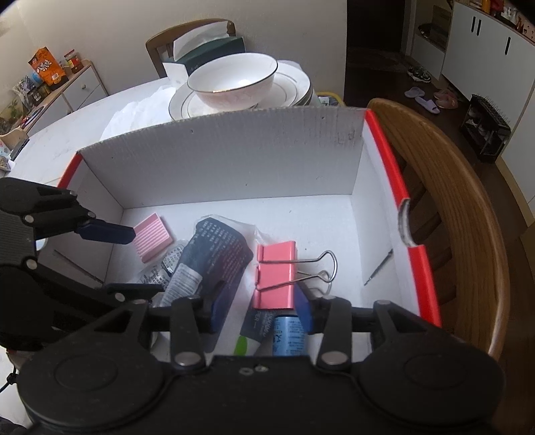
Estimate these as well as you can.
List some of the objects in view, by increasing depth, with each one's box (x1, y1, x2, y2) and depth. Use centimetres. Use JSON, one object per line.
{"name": "blue battery", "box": [273, 315, 305, 356], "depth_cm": 17.1}
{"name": "pink binder clip", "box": [253, 241, 337, 310], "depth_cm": 17.9}
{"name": "white cardboard box", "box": [39, 107, 440, 326], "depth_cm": 23.8}
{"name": "wooden chair", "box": [368, 99, 510, 360], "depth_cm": 24.6}
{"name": "pink ridged eraser", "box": [133, 213, 173, 263], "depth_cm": 26.0}
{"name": "white bowl", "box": [187, 53, 278, 111], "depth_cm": 30.1}
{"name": "white plate", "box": [277, 61, 312, 105], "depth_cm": 31.0}
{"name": "white plate", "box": [169, 71, 300, 120], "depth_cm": 32.7}
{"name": "green tissue box", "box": [176, 36, 245, 75], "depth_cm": 37.2}
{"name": "wooden chair", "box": [145, 18, 236, 78], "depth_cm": 84.2}
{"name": "slipper", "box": [436, 94, 458, 109], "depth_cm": 146.6}
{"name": "slipper", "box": [415, 97, 440, 114], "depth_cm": 147.7}
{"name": "slipper", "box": [433, 88, 457, 99], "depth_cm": 151.3}
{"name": "slipper", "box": [404, 87, 425, 98], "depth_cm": 159.2}

